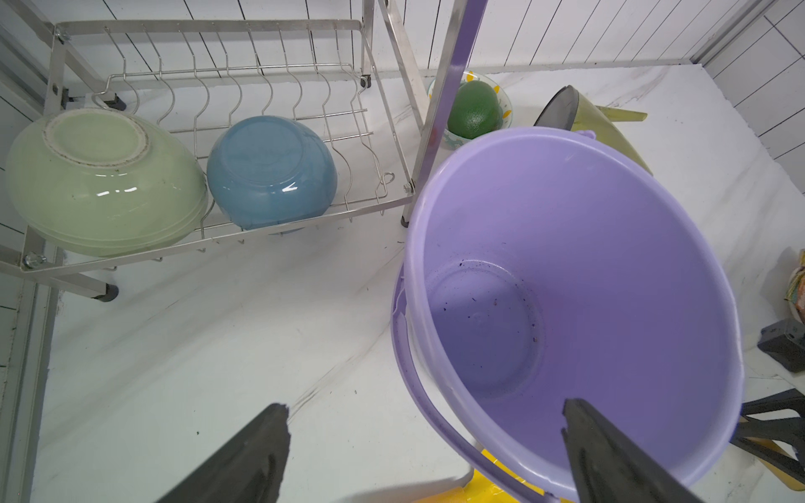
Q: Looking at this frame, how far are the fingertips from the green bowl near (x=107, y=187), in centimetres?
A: 24.9 centimetres.
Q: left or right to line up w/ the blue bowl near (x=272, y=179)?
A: Left.
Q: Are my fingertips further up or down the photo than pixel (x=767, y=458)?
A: Up.
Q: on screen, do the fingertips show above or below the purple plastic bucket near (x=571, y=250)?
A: Below.
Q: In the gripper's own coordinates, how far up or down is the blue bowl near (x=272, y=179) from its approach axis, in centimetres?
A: Up by 3.2 centimetres.
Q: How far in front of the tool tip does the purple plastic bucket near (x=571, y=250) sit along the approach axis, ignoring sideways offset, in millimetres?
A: 173 millimetres.
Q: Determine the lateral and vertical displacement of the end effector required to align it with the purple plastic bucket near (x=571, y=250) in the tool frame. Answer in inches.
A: Right by 5.6 inches, then down by 1.1 inches.
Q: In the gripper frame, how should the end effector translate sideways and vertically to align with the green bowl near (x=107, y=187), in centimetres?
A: Left by 21.0 centimetres, then up by 3.8 centimetres.
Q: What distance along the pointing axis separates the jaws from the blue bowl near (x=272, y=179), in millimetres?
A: 179 millimetres.
